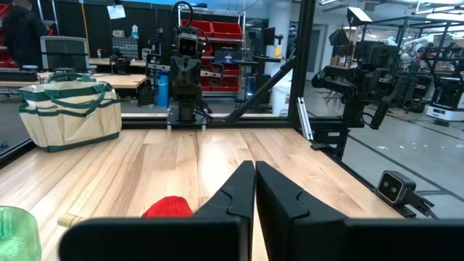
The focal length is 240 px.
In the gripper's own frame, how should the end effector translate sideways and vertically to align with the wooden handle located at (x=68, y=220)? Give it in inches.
Left by 8.9 in, then down by 6.1 in.
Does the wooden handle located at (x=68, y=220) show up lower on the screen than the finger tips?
Yes.
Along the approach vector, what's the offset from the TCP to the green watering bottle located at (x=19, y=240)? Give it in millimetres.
80 mm.
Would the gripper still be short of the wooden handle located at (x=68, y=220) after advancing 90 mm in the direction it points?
Yes.
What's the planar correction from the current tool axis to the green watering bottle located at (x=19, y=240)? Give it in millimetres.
Left by 219 mm, then down by 121 mm.
